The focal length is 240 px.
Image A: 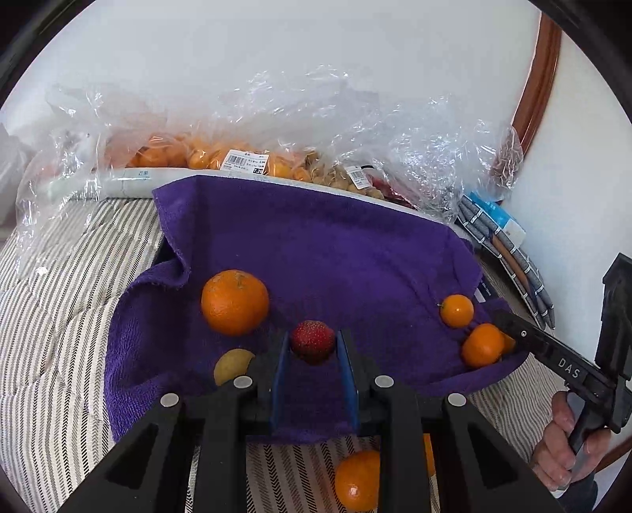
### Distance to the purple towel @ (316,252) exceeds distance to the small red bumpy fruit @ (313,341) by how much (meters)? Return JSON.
{"answer_m": 0.114}

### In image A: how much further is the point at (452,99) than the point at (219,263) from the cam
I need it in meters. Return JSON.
{"answer_m": 0.086}

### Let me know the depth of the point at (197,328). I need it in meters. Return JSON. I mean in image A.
{"answer_m": 0.136}

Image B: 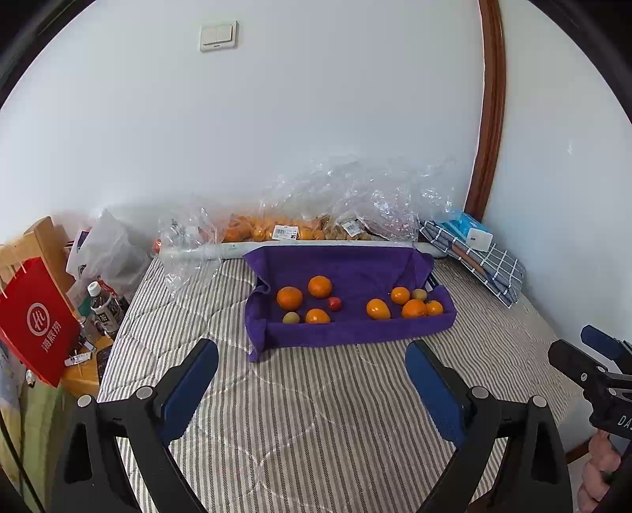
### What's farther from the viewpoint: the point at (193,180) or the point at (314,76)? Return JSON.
{"answer": "point at (193,180)"}

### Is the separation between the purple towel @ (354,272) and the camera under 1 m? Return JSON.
{"answer": true}

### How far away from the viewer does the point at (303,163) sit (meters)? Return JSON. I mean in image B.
{"answer_m": 0.563}

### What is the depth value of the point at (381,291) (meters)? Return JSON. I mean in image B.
{"answer_m": 0.431}

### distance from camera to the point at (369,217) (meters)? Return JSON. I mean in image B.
{"answer_m": 0.552}

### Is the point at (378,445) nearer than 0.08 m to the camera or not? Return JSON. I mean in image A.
{"answer": false}

